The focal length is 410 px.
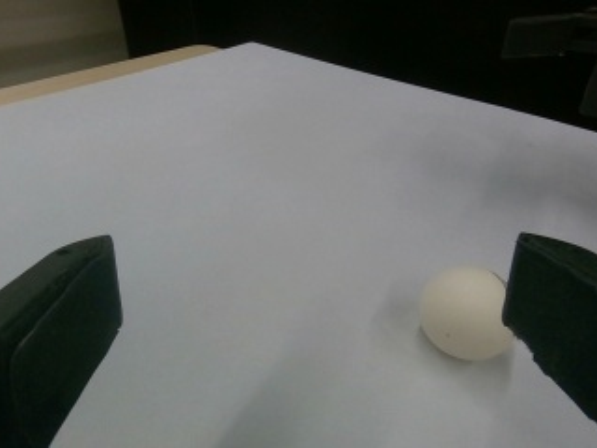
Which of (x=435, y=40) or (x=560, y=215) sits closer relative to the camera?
(x=560, y=215)

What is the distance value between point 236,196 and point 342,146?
117mm

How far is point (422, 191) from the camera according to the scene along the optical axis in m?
0.299

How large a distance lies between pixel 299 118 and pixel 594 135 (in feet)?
0.967

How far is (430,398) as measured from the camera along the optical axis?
169 millimetres

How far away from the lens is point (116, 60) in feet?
5.272

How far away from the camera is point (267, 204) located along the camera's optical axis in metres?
0.265

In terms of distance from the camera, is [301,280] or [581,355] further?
[301,280]

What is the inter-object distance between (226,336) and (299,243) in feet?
0.252

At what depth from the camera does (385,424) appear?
158 millimetres

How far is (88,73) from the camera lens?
18.90 inches

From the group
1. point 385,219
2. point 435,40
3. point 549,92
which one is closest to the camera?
point 385,219

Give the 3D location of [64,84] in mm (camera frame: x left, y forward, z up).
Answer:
(269, 445, 160)

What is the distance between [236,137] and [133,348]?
8.27 inches

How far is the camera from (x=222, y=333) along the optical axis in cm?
18.1

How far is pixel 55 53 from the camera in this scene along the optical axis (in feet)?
4.607

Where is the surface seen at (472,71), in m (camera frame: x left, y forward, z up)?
(-0.331, 0.793, 0.290)
